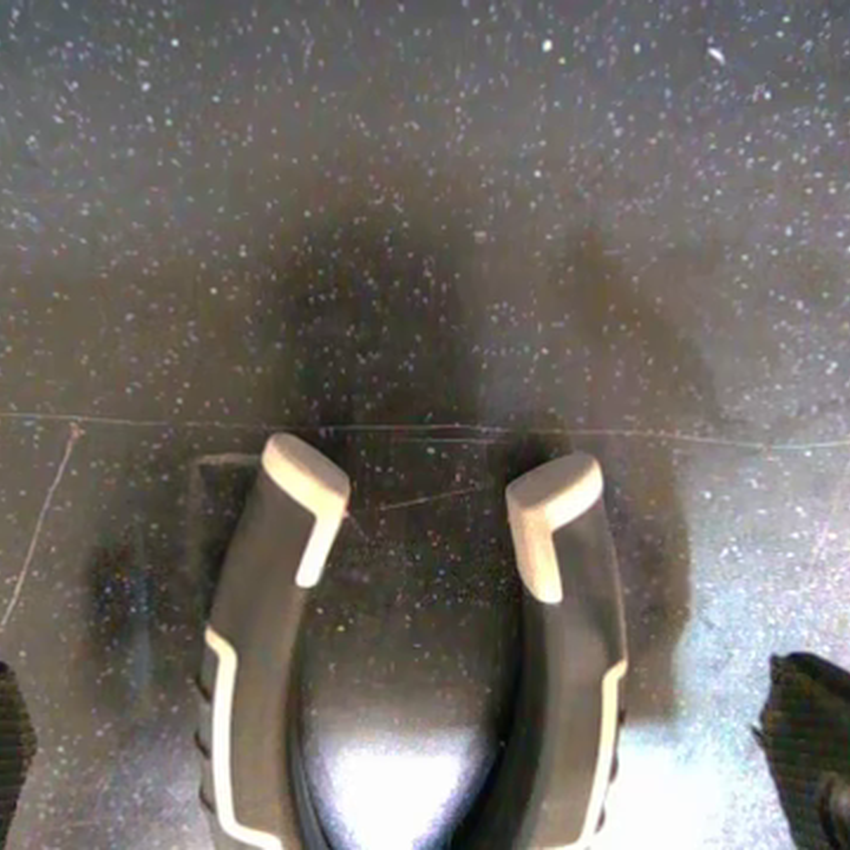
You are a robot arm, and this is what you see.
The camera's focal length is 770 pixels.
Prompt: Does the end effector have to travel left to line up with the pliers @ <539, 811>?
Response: No.

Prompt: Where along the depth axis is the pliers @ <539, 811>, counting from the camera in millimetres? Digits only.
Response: 101

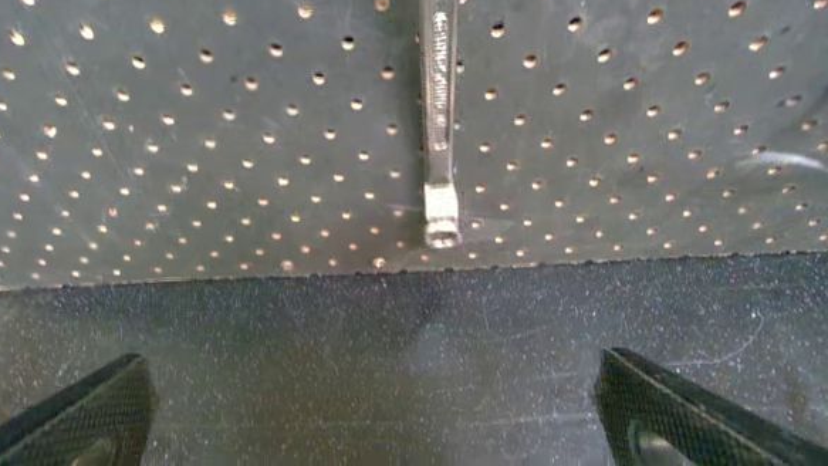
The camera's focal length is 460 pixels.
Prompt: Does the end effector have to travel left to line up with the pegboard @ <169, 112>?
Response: Yes.

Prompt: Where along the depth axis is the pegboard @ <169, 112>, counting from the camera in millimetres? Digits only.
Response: 188

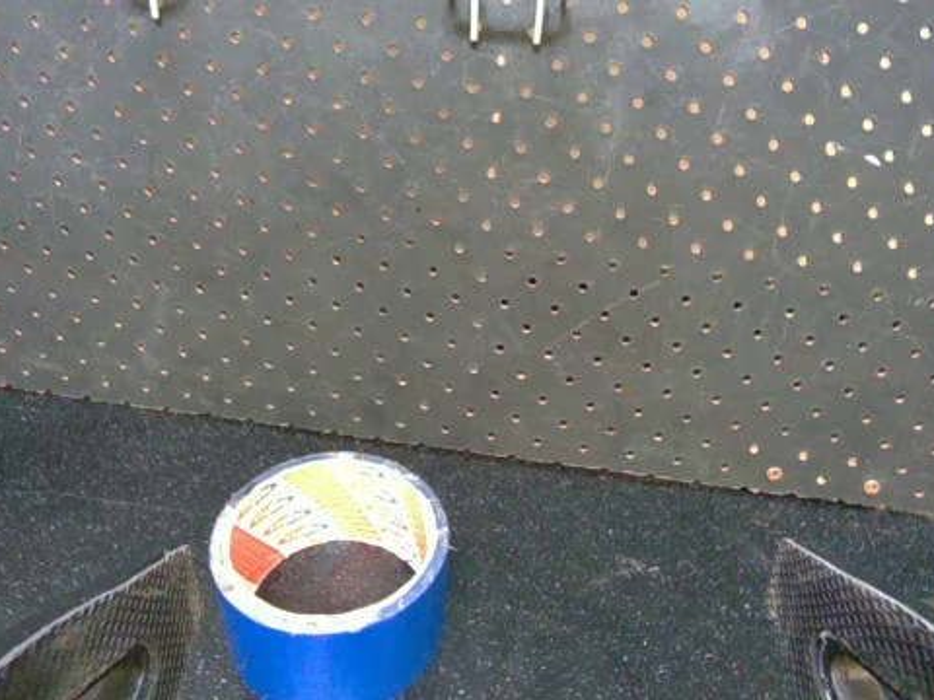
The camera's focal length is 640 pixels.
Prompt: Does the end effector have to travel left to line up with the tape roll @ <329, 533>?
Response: Yes.

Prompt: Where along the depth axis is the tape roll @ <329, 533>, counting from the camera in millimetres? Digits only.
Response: 305

